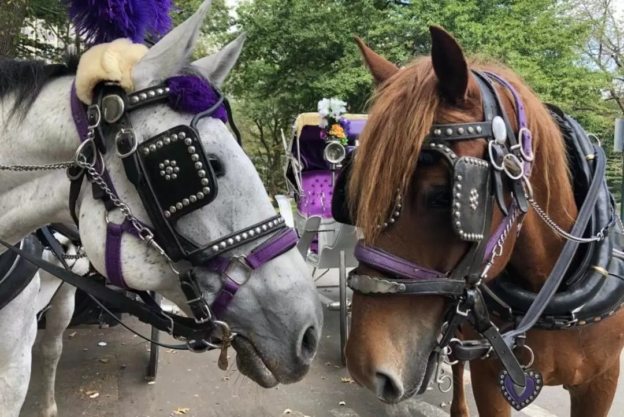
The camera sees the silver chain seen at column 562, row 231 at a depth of 1.67 meters.
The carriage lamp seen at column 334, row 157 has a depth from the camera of 4.12 meters.
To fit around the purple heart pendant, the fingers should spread 0.11 meters.
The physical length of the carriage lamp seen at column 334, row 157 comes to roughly 0.29 meters.
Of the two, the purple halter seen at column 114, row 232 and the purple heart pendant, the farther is the purple heart pendant.
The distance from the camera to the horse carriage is 4.62 meters.
